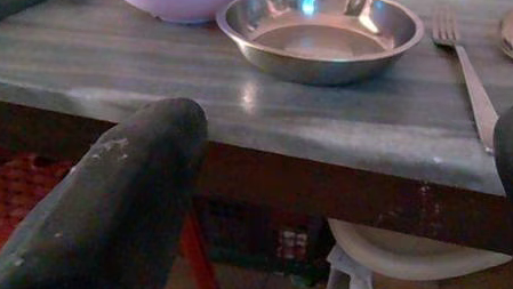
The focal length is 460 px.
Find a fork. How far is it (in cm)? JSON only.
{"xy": [447, 35], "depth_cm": 37.3}
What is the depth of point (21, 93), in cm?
28.1
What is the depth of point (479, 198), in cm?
24.5
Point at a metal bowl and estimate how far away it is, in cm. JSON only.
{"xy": [307, 33], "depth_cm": 35.3}
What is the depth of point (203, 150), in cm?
9.8
